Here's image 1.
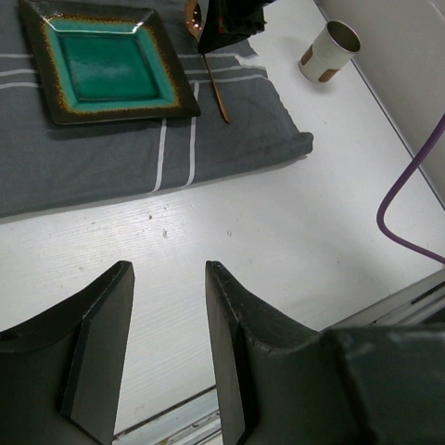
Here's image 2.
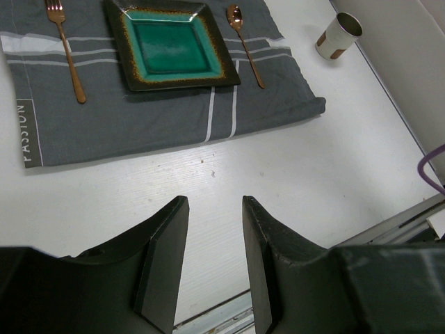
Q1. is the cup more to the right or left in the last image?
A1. right

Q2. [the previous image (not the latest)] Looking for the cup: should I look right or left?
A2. right

